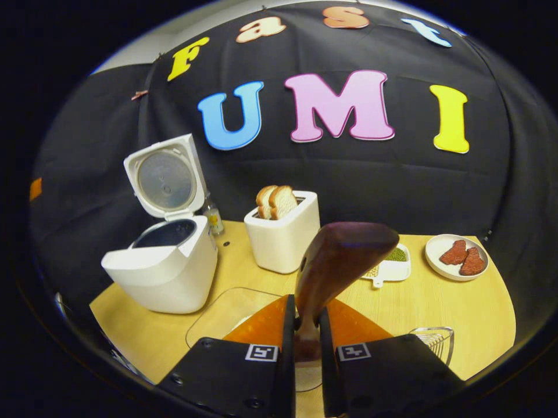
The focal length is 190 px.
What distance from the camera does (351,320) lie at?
0.088 m

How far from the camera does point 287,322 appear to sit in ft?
0.306

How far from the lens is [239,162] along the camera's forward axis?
734mm

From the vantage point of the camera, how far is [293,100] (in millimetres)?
559

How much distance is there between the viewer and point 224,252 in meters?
0.595

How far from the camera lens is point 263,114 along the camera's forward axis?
0.620 metres

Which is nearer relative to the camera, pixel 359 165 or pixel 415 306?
pixel 415 306

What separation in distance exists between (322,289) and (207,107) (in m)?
0.848

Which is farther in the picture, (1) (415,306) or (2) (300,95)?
(2) (300,95)

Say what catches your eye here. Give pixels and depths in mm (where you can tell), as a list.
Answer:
- wooden spoon (338, 261): 68 mm
- wire chopstick holder (435, 343)

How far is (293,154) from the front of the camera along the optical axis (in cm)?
64.6

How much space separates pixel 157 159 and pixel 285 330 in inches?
20.54

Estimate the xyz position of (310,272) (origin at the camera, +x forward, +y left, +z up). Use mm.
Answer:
(82, -14, -34)

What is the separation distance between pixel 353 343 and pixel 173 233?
548 millimetres

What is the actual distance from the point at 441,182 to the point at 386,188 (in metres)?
0.217

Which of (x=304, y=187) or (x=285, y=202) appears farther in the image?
(x=304, y=187)

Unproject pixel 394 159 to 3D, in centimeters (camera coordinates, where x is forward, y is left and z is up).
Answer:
(50.7, -37.3, 18.8)

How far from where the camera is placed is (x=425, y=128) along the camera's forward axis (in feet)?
1.355
